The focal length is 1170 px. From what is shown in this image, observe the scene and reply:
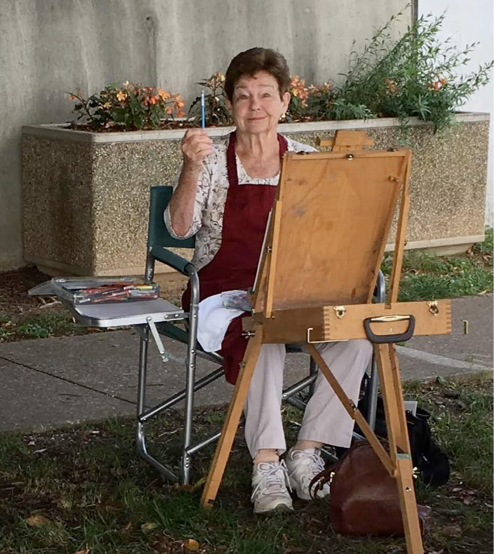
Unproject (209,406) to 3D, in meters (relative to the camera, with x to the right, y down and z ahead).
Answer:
(-0.15, 0.51, 4.65)

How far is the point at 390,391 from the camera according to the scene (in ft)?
10.8

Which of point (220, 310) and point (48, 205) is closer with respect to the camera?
point (220, 310)

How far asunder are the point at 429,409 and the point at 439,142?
3.28 m

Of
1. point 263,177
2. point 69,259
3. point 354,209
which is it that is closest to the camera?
point 354,209

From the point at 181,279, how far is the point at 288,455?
3.03 metres

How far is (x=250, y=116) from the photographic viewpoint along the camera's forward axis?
392cm

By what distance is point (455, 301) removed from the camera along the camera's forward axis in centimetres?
653

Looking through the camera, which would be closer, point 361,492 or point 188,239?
point 361,492

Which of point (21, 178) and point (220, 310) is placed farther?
point (21, 178)

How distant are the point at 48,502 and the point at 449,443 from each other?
1473 mm

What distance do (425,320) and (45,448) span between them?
5.27 ft

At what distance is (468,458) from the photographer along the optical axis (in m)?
4.09

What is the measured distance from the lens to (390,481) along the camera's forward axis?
3.40 meters

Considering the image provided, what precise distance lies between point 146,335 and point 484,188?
14.6 ft

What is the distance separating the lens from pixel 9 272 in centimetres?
697

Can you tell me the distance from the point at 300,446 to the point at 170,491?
0.44 metres

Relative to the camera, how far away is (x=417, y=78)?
760cm

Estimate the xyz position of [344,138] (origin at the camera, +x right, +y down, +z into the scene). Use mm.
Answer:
(287, -407, 3436)

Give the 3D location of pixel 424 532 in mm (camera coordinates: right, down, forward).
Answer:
(527, 758, 3467)

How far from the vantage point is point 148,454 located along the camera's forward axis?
4000 mm

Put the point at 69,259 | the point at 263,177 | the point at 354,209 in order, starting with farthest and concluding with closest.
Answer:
the point at 69,259 > the point at 263,177 > the point at 354,209

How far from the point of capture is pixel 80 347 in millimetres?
5488
